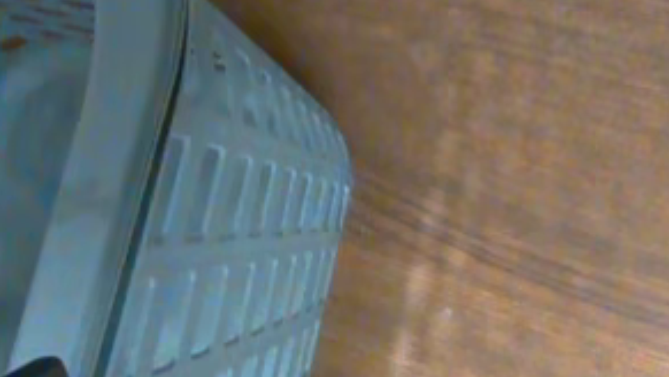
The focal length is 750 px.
The distance between the lens and the point at (x=495, y=26) is four hundred five millimetres.
Measured in 3D, the distance from the point at (x=201, y=203) to the point at (x=495, y=26) is two hundred fifty-seven millimetres.
Between the point at (x=77, y=159) and the point at (x=470, y=37), the more distant from the lens is the point at (x=470, y=37).
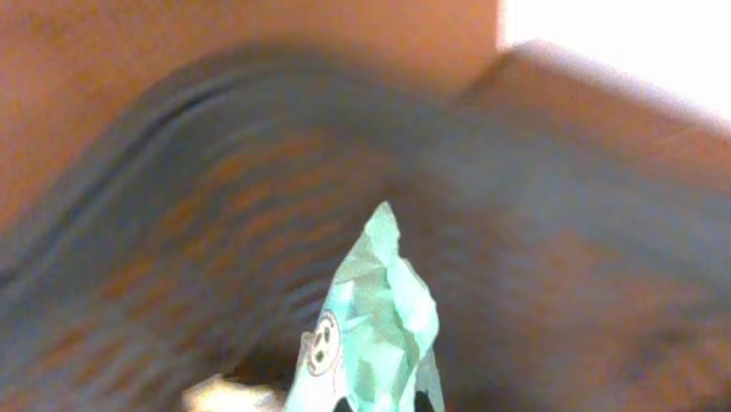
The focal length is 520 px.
The distance between the lens and the point at (x=185, y=7) is three hundred seventy-five millimetres.
Measured in 3D, the distance from the point at (x=412, y=144) to the point at (x=555, y=388) is two hundred eighty-three millimetres.
Between the point at (x=551, y=148) and the point at (x=555, y=388), the more distant from the lens is the point at (x=551, y=148).
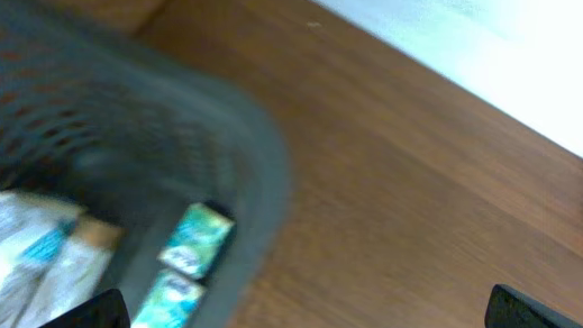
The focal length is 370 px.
The distance between the lens and the point at (x=256, y=121) is two hundred thirty-two millimetres.
Measured in 3D, the distance from the point at (x=475, y=24) to the point at (x=256, y=121) is three hundred eighty-nine millimetres.
Between the point at (x=247, y=139) and the point at (x=475, y=24), the more distant from the lens is the point at (x=475, y=24).
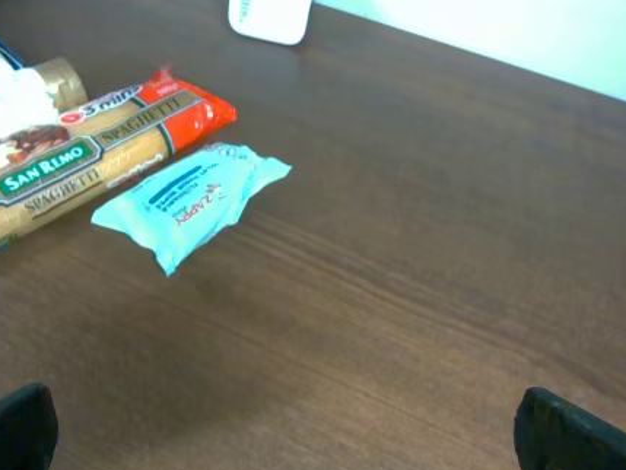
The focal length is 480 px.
The distance between the lens and the point at (x=196, y=165) is three hundred forty-eight millimetres.
Measured in 3D, the distance from the point at (x=2, y=333) to the point at (x=165, y=146) is one hundred seventy-seven millimetres.
Between the point at (x=2, y=333) and the point at (x=178, y=57), the more distant from the lens is the point at (x=178, y=57).
